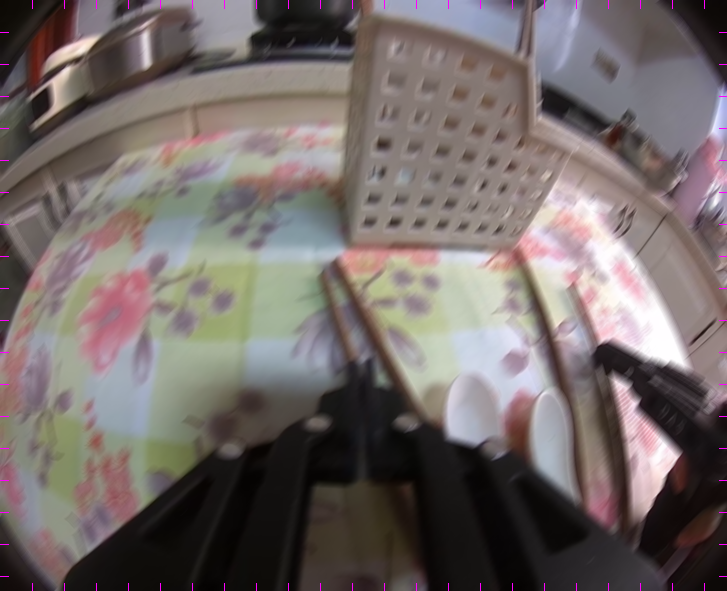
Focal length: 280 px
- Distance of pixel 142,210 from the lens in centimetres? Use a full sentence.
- Judging by eye, pixel 142,210 is 19.8 cm from the camera.
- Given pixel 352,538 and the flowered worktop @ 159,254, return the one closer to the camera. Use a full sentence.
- Between pixel 352,538 and the flowered worktop @ 159,254, the one that comes first in depth is pixel 352,538.
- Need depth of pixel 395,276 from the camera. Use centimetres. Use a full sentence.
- From where the picture was taken, pixel 395,276 is about 18.0 cm away.
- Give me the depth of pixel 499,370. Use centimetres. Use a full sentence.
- Pixel 499,370 appears at a camera distance of 14.7 cm.
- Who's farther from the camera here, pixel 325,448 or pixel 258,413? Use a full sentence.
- When pixel 325,448 and pixel 258,413 are compared by camera distance, the farther is pixel 258,413.
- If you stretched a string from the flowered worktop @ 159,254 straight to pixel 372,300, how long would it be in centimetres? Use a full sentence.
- The distance of the flowered worktop @ 159,254 from pixel 372,300 is about 16.2 cm.
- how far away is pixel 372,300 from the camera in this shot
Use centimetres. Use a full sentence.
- Relative to the camera, pixel 372,300 sits at a depth of 16.7 cm.
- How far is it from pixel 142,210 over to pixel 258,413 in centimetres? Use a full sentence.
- As the crow flies, pixel 142,210 to pixel 258,413 is 22.8 cm.
